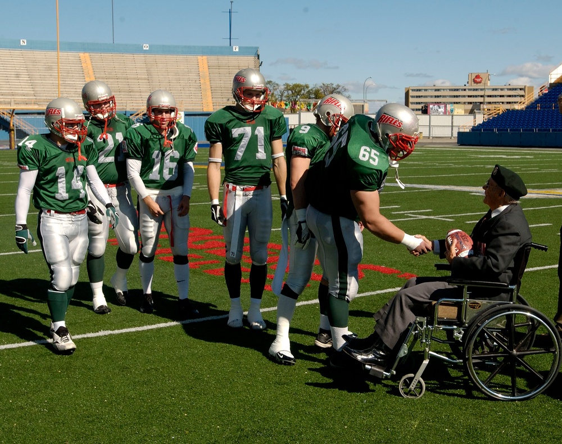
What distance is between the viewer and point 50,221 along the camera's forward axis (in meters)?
5.00

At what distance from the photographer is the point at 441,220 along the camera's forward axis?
37.3 feet

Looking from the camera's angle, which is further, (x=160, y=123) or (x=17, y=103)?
(x=17, y=103)

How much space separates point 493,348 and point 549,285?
278cm

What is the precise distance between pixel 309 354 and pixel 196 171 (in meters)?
17.1

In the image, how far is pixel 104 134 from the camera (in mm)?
6230

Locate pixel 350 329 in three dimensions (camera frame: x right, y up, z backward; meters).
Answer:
(0.56, -0.86, -5.40)

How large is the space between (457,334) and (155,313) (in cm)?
292

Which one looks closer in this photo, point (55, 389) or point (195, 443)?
point (195, 443)

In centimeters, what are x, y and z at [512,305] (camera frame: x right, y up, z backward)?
(133, -48, -388)

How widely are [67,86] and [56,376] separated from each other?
48354 millimetres

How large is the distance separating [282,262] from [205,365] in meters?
1.13

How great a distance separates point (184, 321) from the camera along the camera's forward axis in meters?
5.73

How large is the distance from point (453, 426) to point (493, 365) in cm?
69

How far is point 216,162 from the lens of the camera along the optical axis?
5570 mm

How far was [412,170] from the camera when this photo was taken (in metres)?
22.8

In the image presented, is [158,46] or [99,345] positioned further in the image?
[158,46]

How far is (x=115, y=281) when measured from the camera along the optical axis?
642 cm

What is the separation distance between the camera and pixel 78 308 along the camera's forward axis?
20.1ft

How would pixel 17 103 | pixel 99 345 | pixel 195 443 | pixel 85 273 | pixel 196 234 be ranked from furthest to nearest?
1. pixel 17 103
2. pixel 196 234
3. pixel 85 273
4. pixel 99 345
5. pixel 195 443

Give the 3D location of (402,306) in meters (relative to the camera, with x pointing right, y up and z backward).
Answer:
(0.73, -0.51, -4.09)

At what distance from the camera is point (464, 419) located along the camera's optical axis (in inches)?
149

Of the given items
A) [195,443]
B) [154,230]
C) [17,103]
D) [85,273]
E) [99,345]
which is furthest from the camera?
[17,103]
